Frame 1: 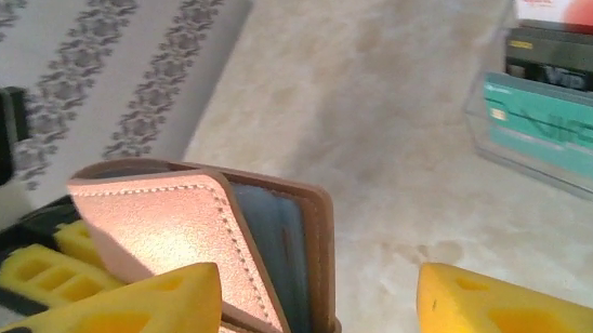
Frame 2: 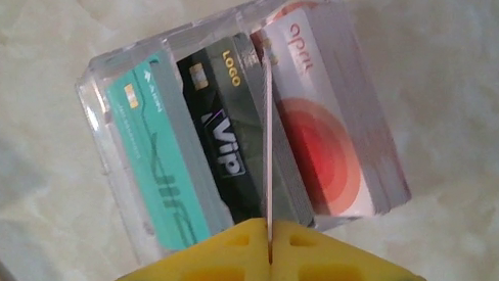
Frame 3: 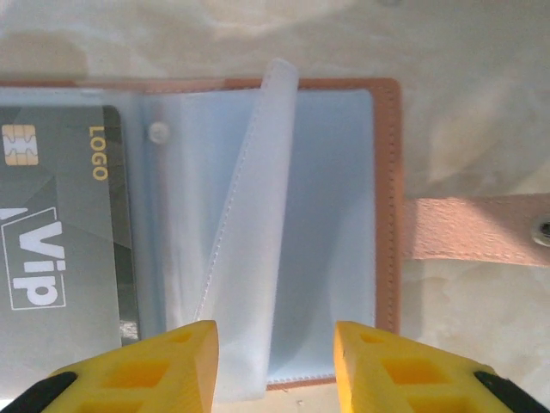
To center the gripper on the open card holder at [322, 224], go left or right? Right
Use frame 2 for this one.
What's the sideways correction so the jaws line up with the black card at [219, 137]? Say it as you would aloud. Two centimetres left
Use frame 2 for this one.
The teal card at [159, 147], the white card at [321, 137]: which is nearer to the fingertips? The white card
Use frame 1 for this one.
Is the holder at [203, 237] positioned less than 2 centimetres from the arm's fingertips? No
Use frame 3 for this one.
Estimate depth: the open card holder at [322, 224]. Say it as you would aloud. Twelve centimetres
